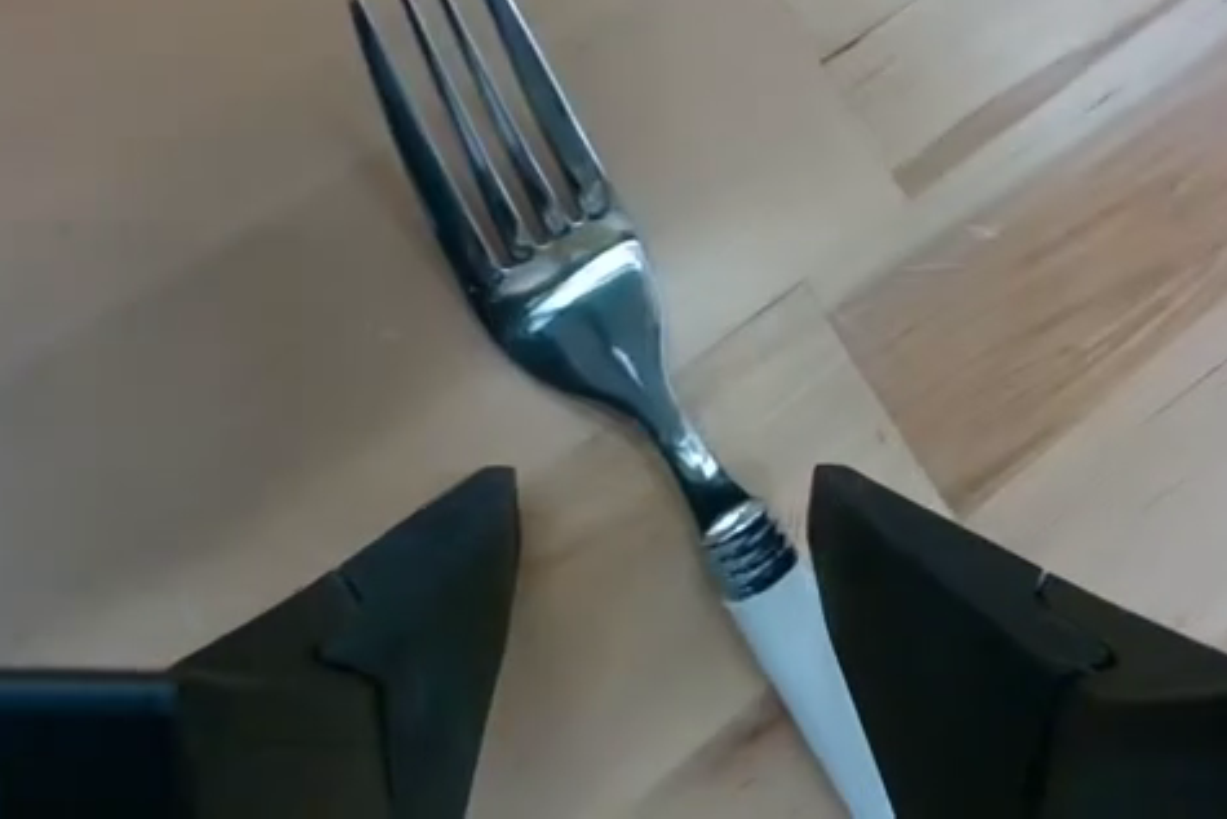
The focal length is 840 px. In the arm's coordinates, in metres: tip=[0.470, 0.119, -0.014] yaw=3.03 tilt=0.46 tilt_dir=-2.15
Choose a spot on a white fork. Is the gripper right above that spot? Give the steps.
White fork: at (618, 355)
Spot straight below the gripper: (674, 507)
Error right in the image ~ -0.010 m
Error up in the image ~ 0.019 m
Image right, in the arm's axes = (cos(yaw), sin(yaw)) = (cos(3.03), sin(3.03)) = (-0.994, 0.111)
Image up, in the arm's axes = (-sin(yaw), cos(yaw)) = (-0.111, -0.994)
Move = error right * image right + error up * image up = -0.010 * (-0.994, 0.111) + 0.019 * (-0.111, -0.994) = (0.008, -0.020) m
New position = tip + move = (0.470, 0.119) + (0.008, -0.020) = (0.478, 0.099) m
Length of the move = sqrt(0.008**2 + (-0.020)**2) = 0.022 m
Lined up (within 0.02 m)? 0.022 >= 0.02, so no
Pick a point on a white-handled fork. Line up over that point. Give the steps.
White-handled fork: at (569, 277)
Spot straight below the gripper: (674, 507)
Error right in the image ~ -0.016 m
Error up in the image ~ 0.027 m
Image right, in the arm's axes = (cos(yaw), sin(yaw)) = (cos(3.03), sin(3.03)) = (-0.994, 0.111)
Image up, in the arm's axes = (-sin(yaw), cos(yaw)) = (-0.111, -0.994)
Move = error right * image right + error up * image up = -0.016 * (-0.994, 0.111) + 0.027 * (-0.111, -0.994) = (0.013, -0.029) m
New position = tip + move = (0.470, 0.119) + (0.013, -0.029) = (0.483, 0.090) m
Length of the move = sqrt(0.013**2 + (-0.029)**2) = 0.032 m
Lined up before moving (within 0.02 m)? 0.032 >= 0.02, so no
